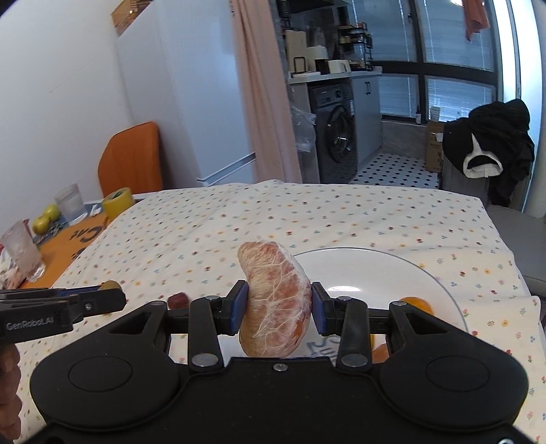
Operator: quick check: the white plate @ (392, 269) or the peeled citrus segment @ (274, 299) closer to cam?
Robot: The peeled citrus segment.
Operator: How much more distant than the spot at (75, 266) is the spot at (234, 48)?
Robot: 58.2cm.
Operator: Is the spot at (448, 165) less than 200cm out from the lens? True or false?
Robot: True.
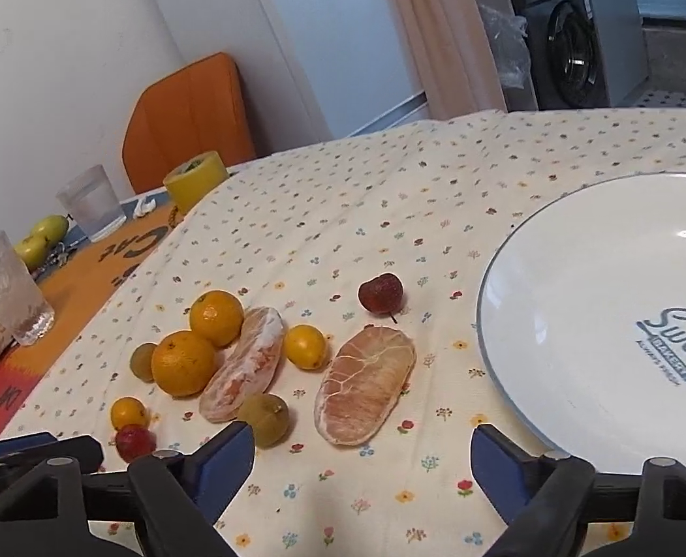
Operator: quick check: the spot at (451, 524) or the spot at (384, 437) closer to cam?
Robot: The spot at (451, 524).
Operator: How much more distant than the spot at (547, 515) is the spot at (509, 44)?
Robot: 124.7cm.
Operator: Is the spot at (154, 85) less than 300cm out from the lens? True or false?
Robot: True.
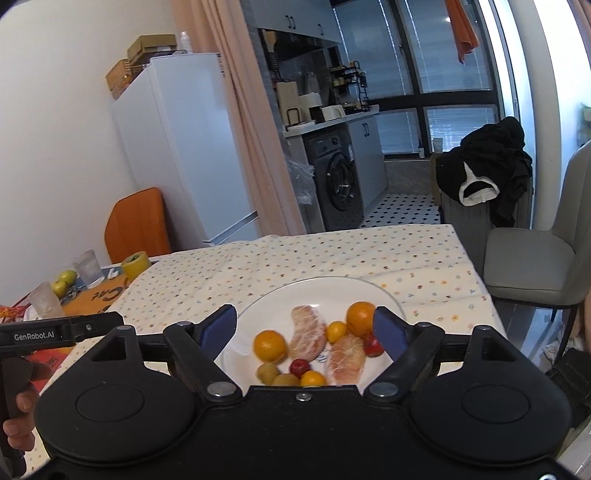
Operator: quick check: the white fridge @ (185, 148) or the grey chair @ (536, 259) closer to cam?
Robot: The grey chair.
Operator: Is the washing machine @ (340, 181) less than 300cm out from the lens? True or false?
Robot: True.
